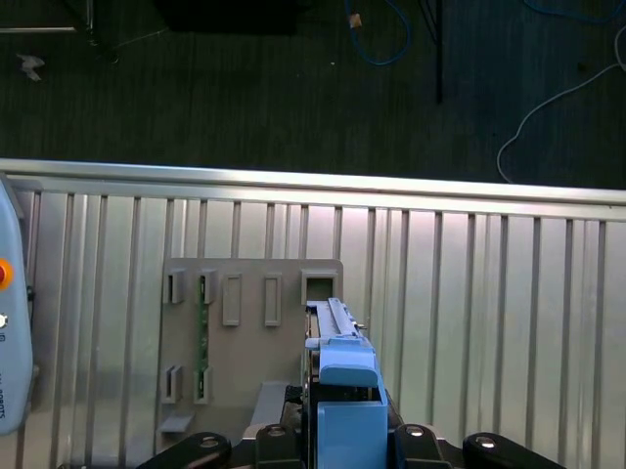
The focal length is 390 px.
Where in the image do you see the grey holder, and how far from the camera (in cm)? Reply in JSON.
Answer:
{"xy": [236, 331], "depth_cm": 43.9}

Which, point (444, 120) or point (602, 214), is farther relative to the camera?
point (444, 120)

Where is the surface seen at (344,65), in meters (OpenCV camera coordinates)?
(0.105, -0.580, 1.288)

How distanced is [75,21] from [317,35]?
2.410 feet

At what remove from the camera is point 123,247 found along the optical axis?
45.3 cm

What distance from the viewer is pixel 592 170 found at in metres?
1.294

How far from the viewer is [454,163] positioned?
50.50 inches

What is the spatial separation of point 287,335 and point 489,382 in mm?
247

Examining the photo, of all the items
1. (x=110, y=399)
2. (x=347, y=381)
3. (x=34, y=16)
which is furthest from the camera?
(x=34, y=16)

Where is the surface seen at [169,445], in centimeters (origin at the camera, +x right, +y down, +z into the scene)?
(-15.5, 22.2, 41.3)

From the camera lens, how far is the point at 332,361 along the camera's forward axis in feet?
0.378

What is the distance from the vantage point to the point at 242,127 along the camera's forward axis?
1.272 m

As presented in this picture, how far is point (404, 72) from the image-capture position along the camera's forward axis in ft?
4.235

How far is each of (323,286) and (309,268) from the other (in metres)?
0.026

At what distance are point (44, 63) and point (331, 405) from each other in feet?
5.252

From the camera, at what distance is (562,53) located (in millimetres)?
1308

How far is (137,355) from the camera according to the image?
45.0 centimetres

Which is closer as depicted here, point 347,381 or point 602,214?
point 347,381
